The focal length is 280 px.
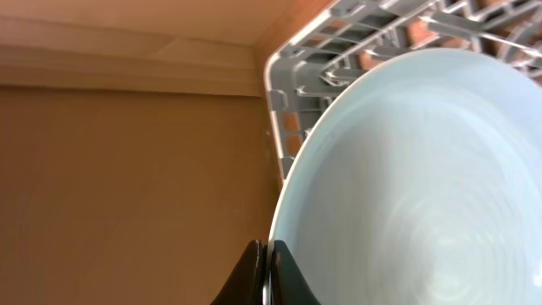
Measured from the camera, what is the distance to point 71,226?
438mm

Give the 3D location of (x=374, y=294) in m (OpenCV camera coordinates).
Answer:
(0.048, 0.065, 0.129)

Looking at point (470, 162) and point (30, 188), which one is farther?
point (30, 188)

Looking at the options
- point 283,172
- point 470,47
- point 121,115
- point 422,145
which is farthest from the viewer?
point 121,115

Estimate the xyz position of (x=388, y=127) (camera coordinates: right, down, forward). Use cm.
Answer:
(5.2, -1.1, 12.6)

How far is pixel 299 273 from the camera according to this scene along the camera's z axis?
0.070 meters

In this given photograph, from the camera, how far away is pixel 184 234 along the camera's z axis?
1.650 feet

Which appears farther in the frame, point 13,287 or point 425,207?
point 13,287

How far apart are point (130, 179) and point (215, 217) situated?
0.165 meters

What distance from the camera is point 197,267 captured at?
1.642 feet

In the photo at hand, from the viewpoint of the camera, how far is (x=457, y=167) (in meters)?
0.134

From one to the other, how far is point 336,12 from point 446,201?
221mm

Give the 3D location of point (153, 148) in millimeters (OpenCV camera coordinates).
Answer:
(-214, -7, 513)

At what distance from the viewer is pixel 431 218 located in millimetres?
137

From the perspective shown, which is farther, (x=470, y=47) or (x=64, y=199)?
(x=64, y=199)

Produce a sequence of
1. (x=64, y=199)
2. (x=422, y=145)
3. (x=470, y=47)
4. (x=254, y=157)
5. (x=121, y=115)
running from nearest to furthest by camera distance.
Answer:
(x=422, y=145), (x=470, y=47), (x=64, y=199), (x=121, y=115), (x=254, y=157)

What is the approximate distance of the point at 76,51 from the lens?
471mm

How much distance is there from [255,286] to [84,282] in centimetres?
49.1

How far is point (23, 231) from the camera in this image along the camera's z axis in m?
0.411

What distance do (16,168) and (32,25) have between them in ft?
0.720

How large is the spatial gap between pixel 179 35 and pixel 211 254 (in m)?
0.410

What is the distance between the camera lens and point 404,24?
295mm

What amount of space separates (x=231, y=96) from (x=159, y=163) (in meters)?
0.200
